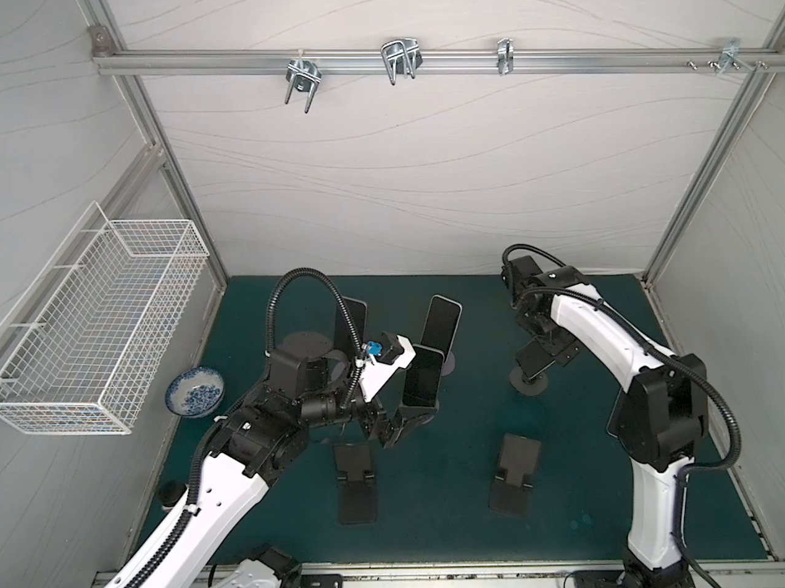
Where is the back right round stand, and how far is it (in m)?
(534, 386), 1.031 m
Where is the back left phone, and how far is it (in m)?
(348, 324), 0.552 m
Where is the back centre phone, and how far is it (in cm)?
(444, 316), 97.2 cm
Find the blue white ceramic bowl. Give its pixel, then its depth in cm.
(204, 387), 99.8 cm
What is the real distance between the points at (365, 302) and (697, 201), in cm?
82.0
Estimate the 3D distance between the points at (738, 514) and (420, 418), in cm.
68.9
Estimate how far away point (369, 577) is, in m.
0.786
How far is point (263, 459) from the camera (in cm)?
47.9
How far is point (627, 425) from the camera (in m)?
0.570
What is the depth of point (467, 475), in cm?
88.4
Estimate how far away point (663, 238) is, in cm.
118.1
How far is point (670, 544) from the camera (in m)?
0.632
